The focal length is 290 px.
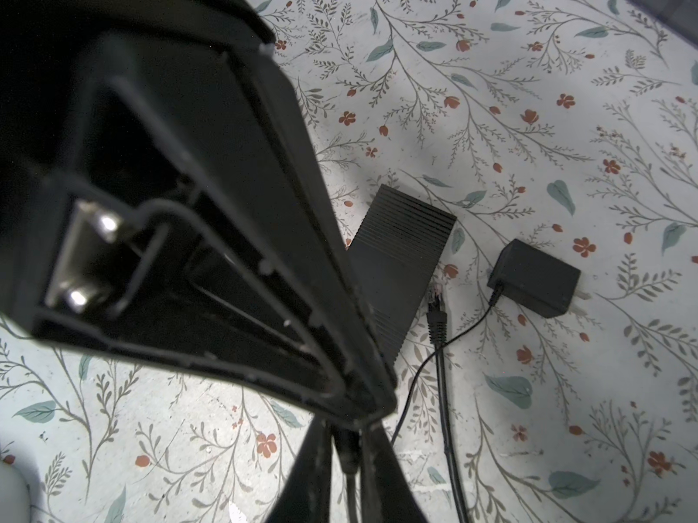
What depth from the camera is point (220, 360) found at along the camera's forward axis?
2.71 inches

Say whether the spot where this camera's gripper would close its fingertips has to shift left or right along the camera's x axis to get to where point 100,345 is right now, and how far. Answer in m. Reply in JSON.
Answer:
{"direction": "left", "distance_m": 0.052}

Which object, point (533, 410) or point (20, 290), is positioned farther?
point (533, 410)

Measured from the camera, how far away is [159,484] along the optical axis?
211 millimetres

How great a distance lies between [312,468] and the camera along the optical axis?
6.9 cm

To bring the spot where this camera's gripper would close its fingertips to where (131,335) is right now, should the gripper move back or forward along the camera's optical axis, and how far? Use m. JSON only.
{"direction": "back", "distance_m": 0.031}

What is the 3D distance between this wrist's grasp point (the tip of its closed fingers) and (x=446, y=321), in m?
0.15

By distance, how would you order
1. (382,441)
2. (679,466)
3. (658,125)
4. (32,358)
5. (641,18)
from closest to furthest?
(382,441), (679,466), (32,358), (658,125), (641,18)

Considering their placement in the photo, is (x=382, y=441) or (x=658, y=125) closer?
(x=382, y=441)

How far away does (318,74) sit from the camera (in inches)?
12.38

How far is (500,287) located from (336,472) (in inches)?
6.74

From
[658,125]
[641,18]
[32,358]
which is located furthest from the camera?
[641,18]

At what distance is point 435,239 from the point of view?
225mm

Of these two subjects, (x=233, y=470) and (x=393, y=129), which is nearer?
(x=233, y=470)

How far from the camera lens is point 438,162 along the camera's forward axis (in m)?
0.27

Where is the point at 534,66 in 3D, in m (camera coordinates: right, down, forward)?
(0.190, -0.188, 0.299)

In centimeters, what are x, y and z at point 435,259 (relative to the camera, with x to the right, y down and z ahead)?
(6.4, -0.1, 22.1)

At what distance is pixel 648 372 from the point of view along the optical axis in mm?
213

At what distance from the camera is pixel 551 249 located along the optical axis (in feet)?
0.80

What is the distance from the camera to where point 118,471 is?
0.21m

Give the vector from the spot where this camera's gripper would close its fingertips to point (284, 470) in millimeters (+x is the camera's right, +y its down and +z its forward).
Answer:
(-44, 89, 114)

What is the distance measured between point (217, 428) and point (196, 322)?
0.615 feet

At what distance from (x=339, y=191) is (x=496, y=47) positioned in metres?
0.23

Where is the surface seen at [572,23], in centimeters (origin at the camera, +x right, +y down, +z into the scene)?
(24.0, -24.0, 31.2)

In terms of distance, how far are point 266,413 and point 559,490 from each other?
204mm

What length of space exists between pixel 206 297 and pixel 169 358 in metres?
0.02
